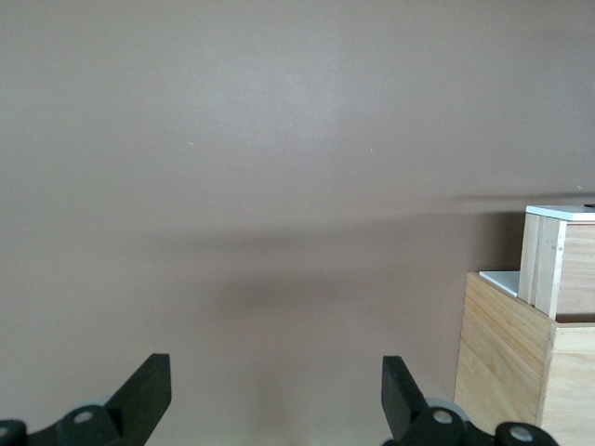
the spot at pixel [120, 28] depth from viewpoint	509 mm
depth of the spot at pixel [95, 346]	607 mm
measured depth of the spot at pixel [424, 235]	596 mm
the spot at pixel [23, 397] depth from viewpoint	619 mm
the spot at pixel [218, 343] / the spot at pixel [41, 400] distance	325 mm
